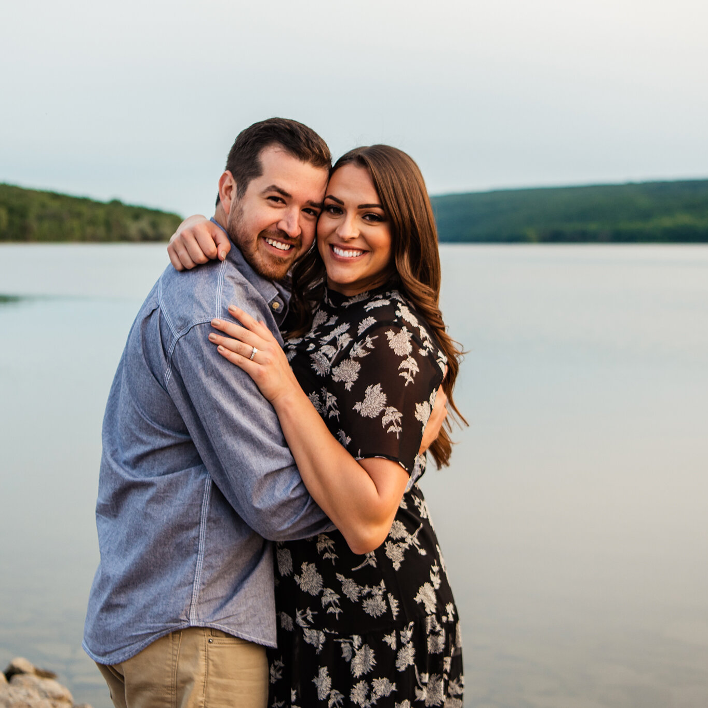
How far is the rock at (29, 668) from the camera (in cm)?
454.7
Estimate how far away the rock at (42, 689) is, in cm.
424.2
